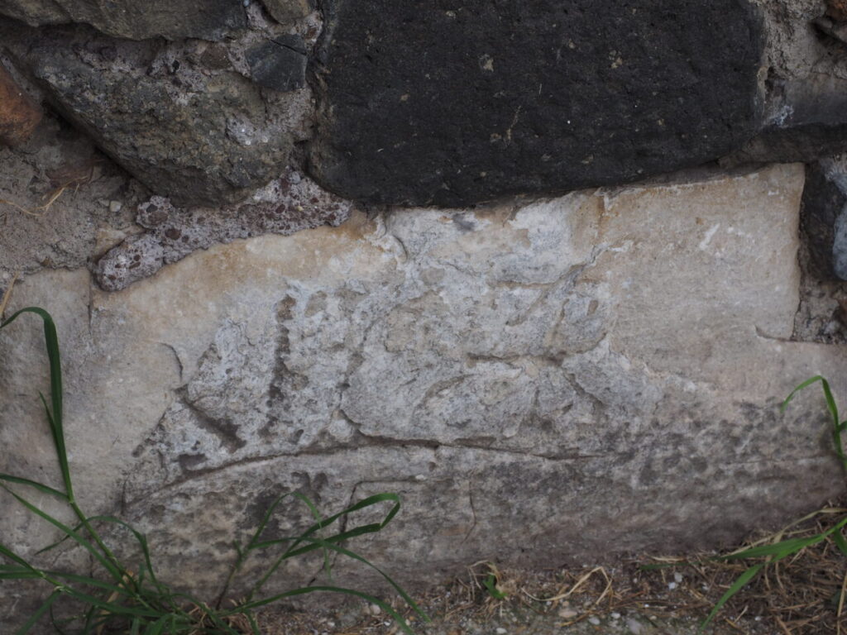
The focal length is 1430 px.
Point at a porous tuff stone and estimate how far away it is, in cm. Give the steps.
Location: (166, 114)
Edge pixels: (6, 31), (285, 163)
Span in pixels = √((285 − 6)² + (163 − 31)²) = 309 px
True span ≈ 21.9 cm
Distance = focal length × true span / span in pixels = 1430 × 21.9 / 309 = 101.3 cm
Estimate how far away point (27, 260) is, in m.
1.059
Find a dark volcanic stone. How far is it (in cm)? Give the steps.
Location: (820, 219)
Edge pixels: (819, 164), (822, 279)
Span in pixels = √((822 − 819)² + (279 − 164)²) = 115 px
True span ≈ 9.8 cm
Distance = focal length × true span / span in pixels = 1430 × 9.8 / 115 = 121.9 cm
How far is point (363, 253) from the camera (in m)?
1.115
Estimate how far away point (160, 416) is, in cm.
111.4
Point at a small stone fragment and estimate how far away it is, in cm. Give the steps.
Location: (279, 64)
Edge pixels: (250, 69), (306, 59)
Span in pixels = √((306 − 250)² + (69 − 59)²) = 57 px
True span ≈ 4.0 cm
Distance = focal length × true span / span in pixels = 1430 × 4.0 / 57 = 100.4 cm
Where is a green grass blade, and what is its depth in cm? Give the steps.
Location: (366, 562)
Edge pixels: (300, 537), (428, 618)
Span in pixels = √((428 − 300)² + (618 − 537)²) = 151 px
True span ≈ 12.1 cm
Distance = focal length × true span / span in pixels = 1430 × 12.1 / 151 = 114.6 cm
